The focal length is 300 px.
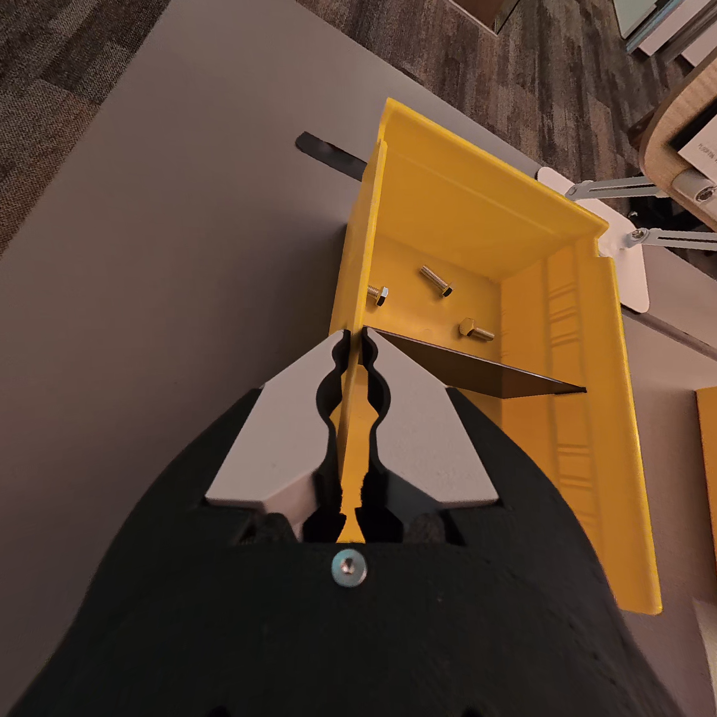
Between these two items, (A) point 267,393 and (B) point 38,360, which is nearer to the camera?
(A) point 267,393

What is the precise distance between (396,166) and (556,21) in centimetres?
358.7

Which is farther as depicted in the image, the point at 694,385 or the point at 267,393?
the point at 694,385

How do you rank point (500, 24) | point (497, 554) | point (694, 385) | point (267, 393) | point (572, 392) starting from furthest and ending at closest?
point (500, 24)
point (694, 385)
point (572, 392)
point (267, 393)
point (497, 554)

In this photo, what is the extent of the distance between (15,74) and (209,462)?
59.14 inches

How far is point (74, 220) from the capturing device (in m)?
0.199

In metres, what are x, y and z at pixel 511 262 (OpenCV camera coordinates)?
(0.154, -0.097, 0.304)

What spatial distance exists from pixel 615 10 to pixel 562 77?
72.52 inches

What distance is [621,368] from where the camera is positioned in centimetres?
22.0

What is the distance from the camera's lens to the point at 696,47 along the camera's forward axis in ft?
9.711

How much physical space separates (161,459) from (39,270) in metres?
0.139

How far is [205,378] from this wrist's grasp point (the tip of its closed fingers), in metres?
0.121

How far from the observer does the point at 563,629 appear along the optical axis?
1.71 inches

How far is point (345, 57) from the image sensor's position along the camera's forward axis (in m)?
0.330

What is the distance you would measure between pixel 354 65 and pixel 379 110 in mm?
57

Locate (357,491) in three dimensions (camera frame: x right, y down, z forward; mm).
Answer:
(-1, 97, 220)

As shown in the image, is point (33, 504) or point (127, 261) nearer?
point (33, 504)

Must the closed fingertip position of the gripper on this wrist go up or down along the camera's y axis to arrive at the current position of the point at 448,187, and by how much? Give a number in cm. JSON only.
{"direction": "up", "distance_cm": 12.0}

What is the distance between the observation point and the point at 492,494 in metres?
0.065

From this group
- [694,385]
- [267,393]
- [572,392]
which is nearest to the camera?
[267,393]

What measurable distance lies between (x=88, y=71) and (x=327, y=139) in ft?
4.107

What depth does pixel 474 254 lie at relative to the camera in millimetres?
299

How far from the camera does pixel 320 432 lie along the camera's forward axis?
8.0 centimetres

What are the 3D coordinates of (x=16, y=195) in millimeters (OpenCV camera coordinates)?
(-908, -431, 798)

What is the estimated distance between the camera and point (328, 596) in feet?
0.154

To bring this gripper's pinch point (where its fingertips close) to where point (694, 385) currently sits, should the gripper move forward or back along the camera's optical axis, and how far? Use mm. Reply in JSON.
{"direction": "forward", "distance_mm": 296}

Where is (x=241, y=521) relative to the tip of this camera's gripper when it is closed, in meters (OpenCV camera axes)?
(-0.023, 0.047, -0.092)
